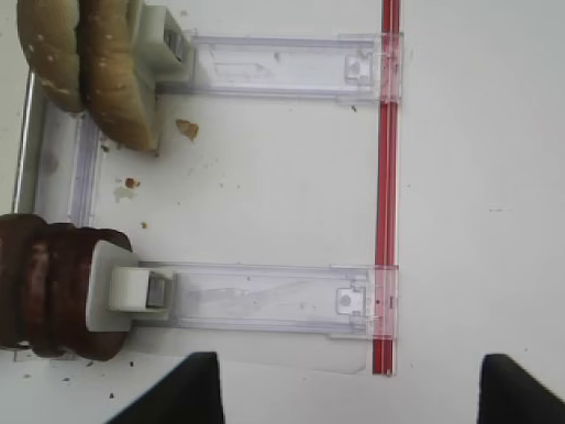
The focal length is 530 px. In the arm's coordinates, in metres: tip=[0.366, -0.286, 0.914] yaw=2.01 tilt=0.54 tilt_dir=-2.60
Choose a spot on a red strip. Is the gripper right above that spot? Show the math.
Red strip: at (384, 350)
Spot straight below the gripper: (367, 360)
Offset right in the picture ≈ 0.009 m
Offset up in the picture ≈ 0.005 m
Picture right, in the arm's axes = (cos(yaw), sin(yaw)) = (cos(2.01), sin(2.01)) = (-0.425, 0.905)
Picture up, in the arm's axes = (-sin(yaw), cos(yaw)) = (-0.905, -0.425)
Move = offset right × picture right + offset up × picture up = 0.009 × (-0.425, 0.905) + 0.005 × (-0.905, -0.425) = (-0.008, 0.006) m
New position = tip + move = (0.366, -0.286) + (-0.008, 0.006) = (0.358, -0.280) m
Length of the move = √((-0.008)² + 0.006²) = 0.010 m
Lined up (within 0.02 m)? 0.010 < 0.02, so yes
